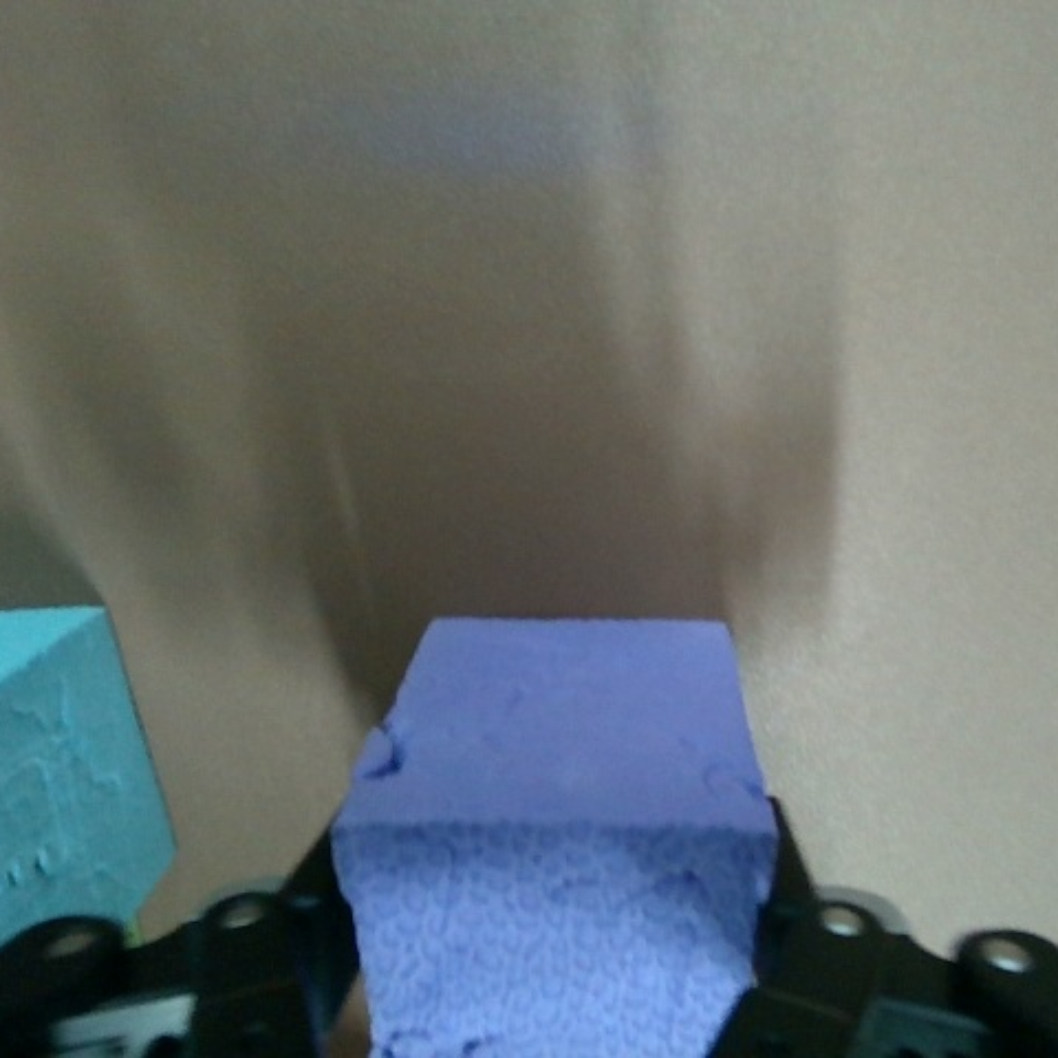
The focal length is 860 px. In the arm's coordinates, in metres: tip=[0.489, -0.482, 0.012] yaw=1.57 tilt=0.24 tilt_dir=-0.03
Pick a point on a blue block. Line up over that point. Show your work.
Blue block: pixel (556, 836)
Spot straight below the gripper: (566, 861)
Offset right in the picture: about 0.003 m
Offset up in the picture: about 0.039 m
Picture right, in the arm's axes = (cos(yaw), sin(yaw)) = (cos(1.57), sin(1.57)) = (0.001, 1.000)
Picture up, in the arm's axes = (-sin(yaw), cos(yaw)) = (-1.000, 0.001)
Move = offset right * picture right + offset up * picture up = 0.003 * (0.001, 1.000) + 0.039 * (-1.000, 0.001) = (-0.039, 0.003) m
New position = tip + move = (0.489, -0.482) + (-0.039, 0.003) = (0.450, -0.479) m
Length of the move = sqrt((-0.039)^2 + 0.003^2) = 0.039 m
Lined up before the move (within 0.02 m)? 0.039 >= 0.02, so no
